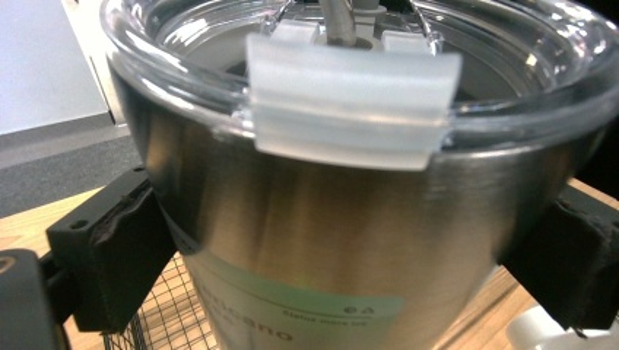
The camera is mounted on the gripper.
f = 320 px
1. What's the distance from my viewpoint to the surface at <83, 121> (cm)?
152.9 centimetres.
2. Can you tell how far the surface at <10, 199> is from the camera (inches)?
48.1 inches.
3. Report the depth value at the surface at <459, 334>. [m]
0.283 metres.
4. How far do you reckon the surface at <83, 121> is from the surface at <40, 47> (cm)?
36.3 centimetres.
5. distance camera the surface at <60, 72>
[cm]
136.4 centimetres.
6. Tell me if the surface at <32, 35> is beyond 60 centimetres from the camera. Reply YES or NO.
YES.
